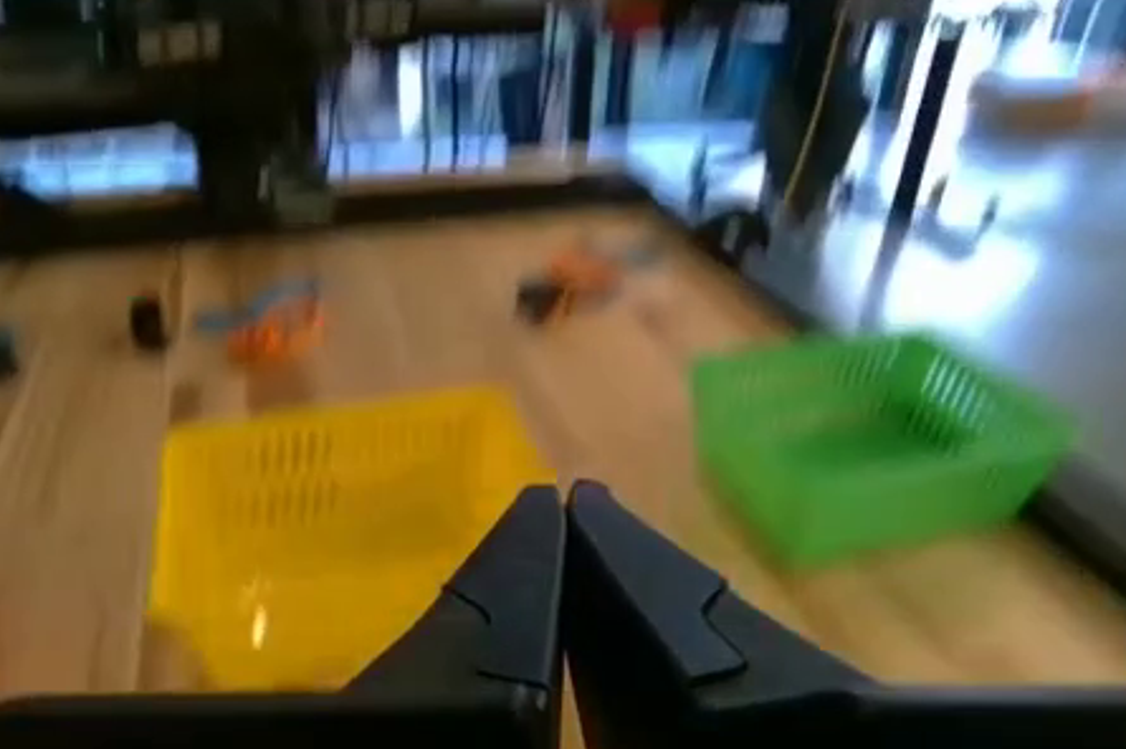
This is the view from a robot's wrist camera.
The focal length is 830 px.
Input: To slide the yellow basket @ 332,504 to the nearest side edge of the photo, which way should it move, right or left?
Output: Left.
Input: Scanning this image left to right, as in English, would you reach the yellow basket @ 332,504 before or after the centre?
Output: Before.
